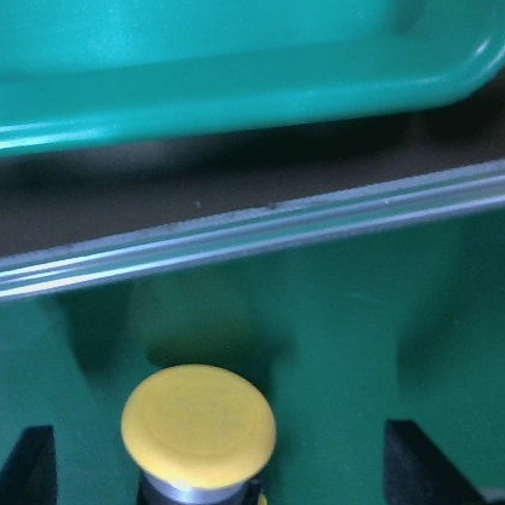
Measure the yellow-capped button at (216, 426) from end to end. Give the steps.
Real span ~ 4.0 cm
Edge pixels: (121, 426), (275, 426)
Apparent span = 275 - 121 = 154 px
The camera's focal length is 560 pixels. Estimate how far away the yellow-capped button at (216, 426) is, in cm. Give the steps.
Distance from the camera = focal length * real span / apparent span = 560 * 4.0 / 154 = 14.5 cm
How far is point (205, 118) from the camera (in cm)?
17.2
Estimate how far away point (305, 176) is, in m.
0.207
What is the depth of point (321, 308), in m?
0.150
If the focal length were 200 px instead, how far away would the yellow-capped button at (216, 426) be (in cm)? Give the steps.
Distance from the camera = focal length * real span / apparent span = 200 * 4.0 / 154 = 5.2 cm
